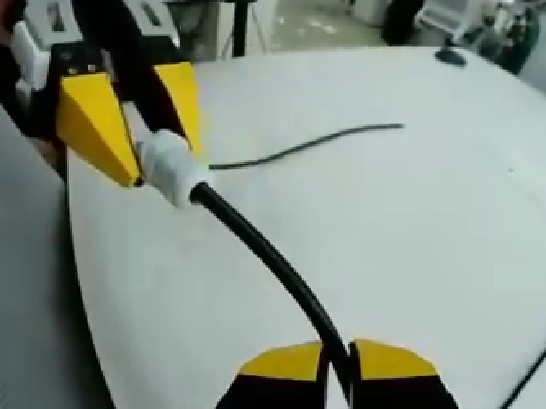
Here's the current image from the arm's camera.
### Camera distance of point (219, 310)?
28 cm

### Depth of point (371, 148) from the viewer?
47 cm

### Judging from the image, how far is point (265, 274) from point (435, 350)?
17 cm

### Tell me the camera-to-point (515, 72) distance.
190 cm

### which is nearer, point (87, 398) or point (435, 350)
point (87, 398)

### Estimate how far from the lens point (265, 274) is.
31 cm

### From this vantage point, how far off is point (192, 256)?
32 cm

